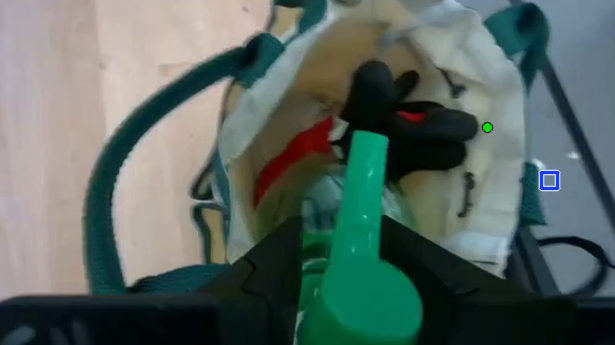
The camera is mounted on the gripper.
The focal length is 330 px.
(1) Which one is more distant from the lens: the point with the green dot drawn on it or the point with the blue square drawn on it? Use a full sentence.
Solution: Between the point with the blue square drawn on it and the point with the green dot drawn on it, the one that lies farther from the camera is the point with the blue square drawn on it.
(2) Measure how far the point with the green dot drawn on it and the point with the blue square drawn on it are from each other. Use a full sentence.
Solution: A straight line from the point with the green dot drawn on it to the point with the blue square drawn on it would be 141.6 centimetres long.
